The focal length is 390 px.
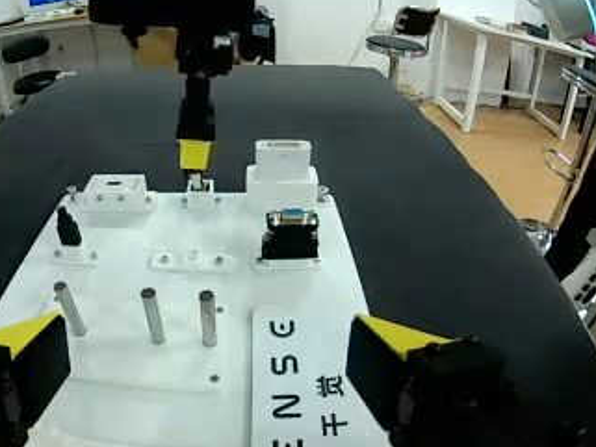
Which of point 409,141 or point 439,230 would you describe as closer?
point 439,230

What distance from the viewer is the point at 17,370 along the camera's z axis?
0.07 meters

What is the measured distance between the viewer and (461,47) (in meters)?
2.73

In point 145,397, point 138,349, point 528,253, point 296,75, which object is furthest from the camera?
point 296,75

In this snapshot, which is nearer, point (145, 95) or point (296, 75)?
point (145, 95)

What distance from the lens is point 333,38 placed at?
2.93 metres

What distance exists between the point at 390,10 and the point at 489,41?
0.89 m

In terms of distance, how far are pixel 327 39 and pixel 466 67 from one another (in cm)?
119.3

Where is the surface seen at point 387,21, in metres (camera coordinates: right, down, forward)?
(0.811, -1.608, 2.868)

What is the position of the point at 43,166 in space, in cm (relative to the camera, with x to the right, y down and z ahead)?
(-29.1, -6.2, 37.9)

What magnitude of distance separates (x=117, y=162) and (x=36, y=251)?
0.543ft

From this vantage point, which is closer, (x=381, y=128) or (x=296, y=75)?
(x=381, y=128)

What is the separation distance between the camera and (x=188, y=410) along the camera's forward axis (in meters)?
0.18

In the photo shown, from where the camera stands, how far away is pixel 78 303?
222 mm

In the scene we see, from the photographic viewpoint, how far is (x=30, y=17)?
2.03 meters

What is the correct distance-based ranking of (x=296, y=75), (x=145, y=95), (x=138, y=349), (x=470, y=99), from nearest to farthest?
(x=138, y=349) → (x=145, y=95) → (x=296, y=75) → (x=470, y=99)

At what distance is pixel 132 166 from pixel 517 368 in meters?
0.40

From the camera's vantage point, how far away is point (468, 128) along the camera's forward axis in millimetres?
2632

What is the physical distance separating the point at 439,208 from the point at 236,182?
7.84 inches

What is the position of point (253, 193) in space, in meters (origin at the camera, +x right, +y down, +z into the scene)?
(-0.037, -0.025, 0.322)

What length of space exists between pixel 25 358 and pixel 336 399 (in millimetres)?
161

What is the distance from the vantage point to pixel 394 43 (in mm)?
2156

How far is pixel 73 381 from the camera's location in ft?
0.58
